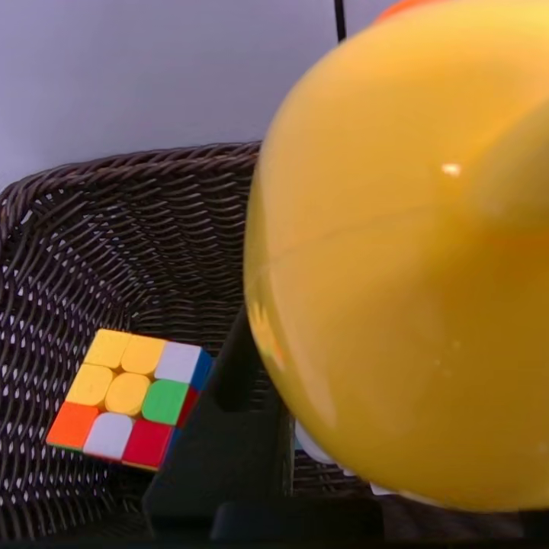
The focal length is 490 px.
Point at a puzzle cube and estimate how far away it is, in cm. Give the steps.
Position in the image: (126, 397)
Edges: (102, 457), (159, 339)
Size in pixels = √((159 - 102)² + (457 - 339)²) = 131 px
Physical size ≈ 5.5 cm
Depth = focal length × physical size / size in pixels = 490 × 5.5 / 131 = 20.6 cm
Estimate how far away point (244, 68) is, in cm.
21.7
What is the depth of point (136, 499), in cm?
25.7
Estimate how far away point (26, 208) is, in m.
0.241
